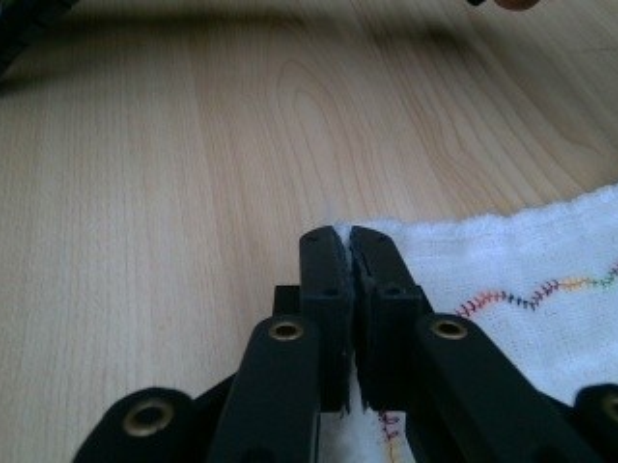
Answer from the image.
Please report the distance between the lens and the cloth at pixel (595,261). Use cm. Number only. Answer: 15.0
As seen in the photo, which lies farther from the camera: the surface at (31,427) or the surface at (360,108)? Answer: surface at (360,108)
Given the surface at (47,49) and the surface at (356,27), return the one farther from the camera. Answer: surface at (356,27)
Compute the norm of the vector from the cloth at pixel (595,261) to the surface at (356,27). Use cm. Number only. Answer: 16.1
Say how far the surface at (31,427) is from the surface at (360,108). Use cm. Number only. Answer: 16.7
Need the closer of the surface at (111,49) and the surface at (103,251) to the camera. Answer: surface at (103,251)
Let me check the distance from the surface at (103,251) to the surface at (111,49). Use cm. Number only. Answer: 10.9
